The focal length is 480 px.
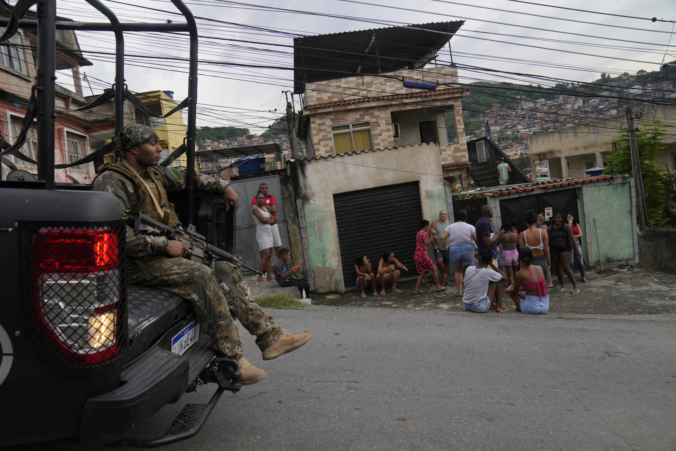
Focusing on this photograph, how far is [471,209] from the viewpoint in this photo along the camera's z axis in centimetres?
1302

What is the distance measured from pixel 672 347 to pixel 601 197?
871 centimetres

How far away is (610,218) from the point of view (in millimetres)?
13469

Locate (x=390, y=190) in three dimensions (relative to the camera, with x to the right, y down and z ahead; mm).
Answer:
(1295, -853, 11789)

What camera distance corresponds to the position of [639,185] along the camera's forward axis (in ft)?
50.8

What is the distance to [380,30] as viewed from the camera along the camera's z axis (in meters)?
22.8

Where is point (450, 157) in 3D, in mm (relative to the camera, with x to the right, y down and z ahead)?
(5611, -3380, 23828)

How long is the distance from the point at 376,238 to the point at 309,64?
17.7m

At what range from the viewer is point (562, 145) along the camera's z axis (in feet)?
118

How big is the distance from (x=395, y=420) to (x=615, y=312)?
7.44m

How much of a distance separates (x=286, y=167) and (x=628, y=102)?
36816 millimetres

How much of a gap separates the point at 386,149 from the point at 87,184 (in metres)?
8.75

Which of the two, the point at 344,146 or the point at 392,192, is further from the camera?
the point at 344,146

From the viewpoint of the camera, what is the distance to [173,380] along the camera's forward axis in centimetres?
222

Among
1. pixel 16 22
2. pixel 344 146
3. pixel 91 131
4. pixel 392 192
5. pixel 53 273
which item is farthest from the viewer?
pixel 344 146

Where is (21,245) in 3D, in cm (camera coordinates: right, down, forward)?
(-117, 7, 176)

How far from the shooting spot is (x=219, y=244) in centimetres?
399

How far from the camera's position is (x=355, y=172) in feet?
38.0

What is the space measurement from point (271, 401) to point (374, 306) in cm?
610

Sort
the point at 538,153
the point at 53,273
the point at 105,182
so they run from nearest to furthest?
the point at 53,273 < the point at 105,182 < the point at 538,153

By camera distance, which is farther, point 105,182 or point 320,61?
point 320,61

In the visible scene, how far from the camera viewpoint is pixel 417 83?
17.6 meters

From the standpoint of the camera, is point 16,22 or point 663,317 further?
point 663,317
